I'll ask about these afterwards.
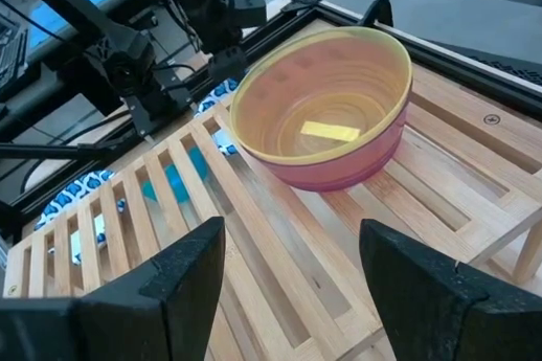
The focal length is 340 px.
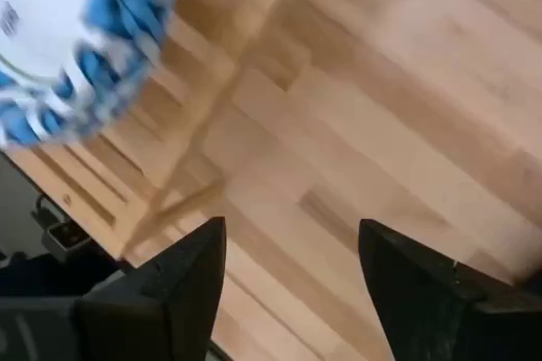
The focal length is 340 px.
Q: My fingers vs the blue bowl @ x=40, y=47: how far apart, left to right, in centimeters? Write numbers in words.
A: Left: fifteen centimetres.
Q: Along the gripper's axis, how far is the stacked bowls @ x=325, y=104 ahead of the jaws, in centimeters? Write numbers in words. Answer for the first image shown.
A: Seventeen centimetres.
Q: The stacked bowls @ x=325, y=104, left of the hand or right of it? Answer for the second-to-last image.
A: Right.
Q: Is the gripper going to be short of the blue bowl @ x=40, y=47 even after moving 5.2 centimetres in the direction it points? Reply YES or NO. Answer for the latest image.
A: YES.
